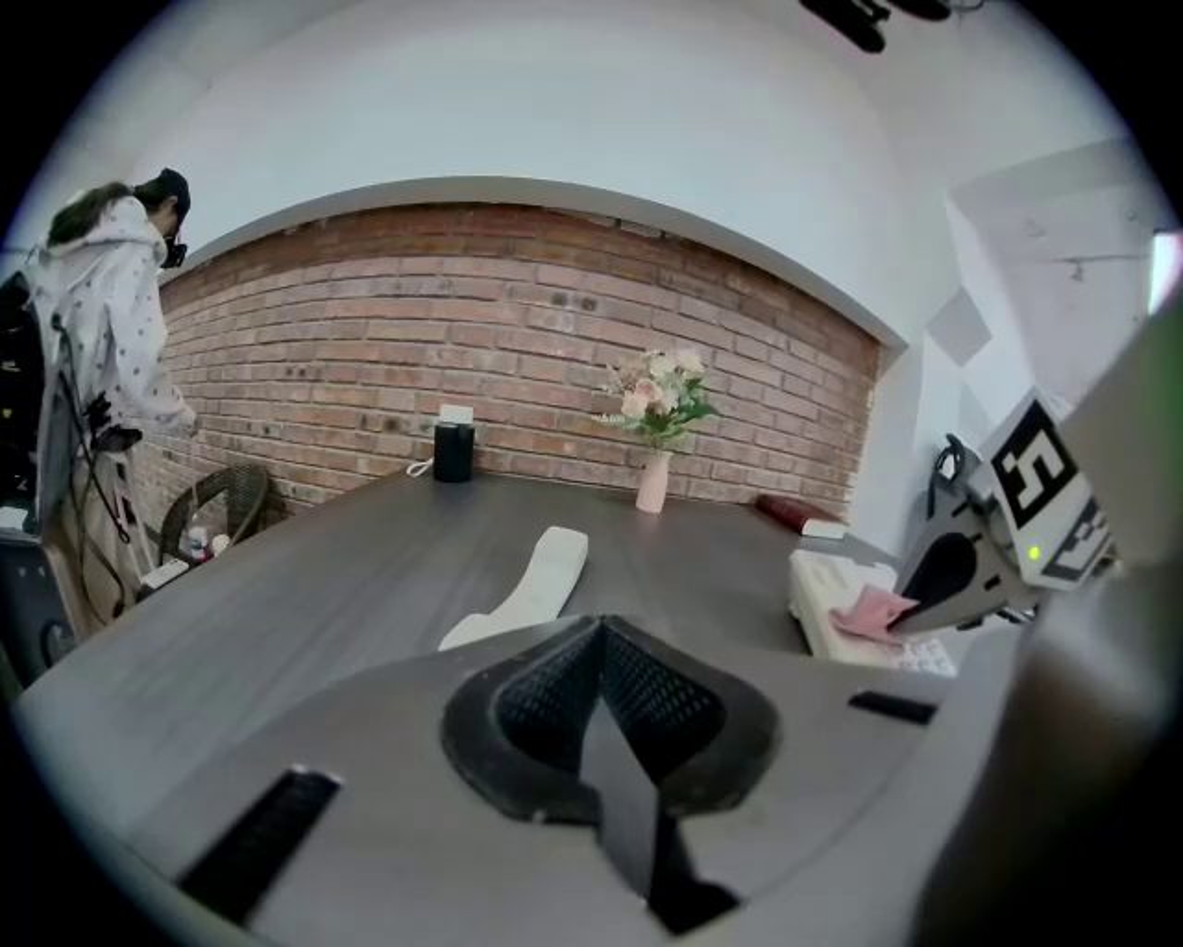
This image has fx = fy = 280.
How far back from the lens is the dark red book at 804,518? 56.4 cm
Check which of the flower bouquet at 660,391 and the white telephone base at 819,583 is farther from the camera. the flower bouquet
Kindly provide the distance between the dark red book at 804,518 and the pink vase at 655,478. 38.5 cm
